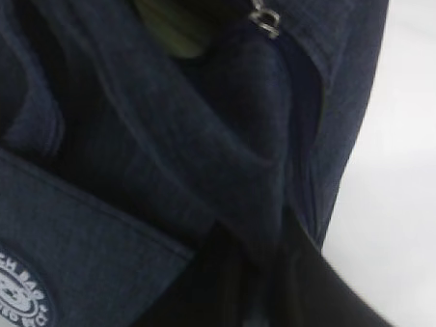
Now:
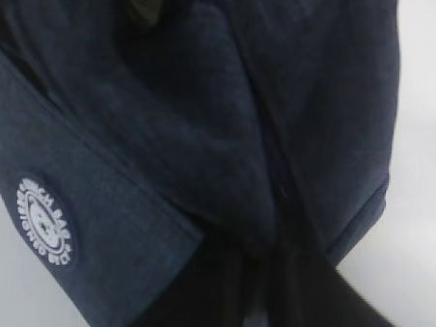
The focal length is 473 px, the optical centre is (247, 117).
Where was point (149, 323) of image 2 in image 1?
on the gripper
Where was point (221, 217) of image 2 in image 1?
moved
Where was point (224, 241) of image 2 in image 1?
on the gripper
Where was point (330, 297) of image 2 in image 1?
on the gripper
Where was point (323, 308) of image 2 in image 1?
on the gripper
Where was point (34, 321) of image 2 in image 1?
out of view
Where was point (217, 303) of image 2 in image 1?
on the gripper
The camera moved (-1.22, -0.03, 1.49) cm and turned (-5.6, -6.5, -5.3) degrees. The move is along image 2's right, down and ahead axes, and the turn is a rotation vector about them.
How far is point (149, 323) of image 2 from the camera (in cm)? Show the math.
In image 1: it moves with the camera, so can't triangulate
Depth: about 7.1 cm
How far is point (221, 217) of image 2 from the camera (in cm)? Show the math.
In image 1: it moved, so can't triangulate
Depth: about 10.4 cm
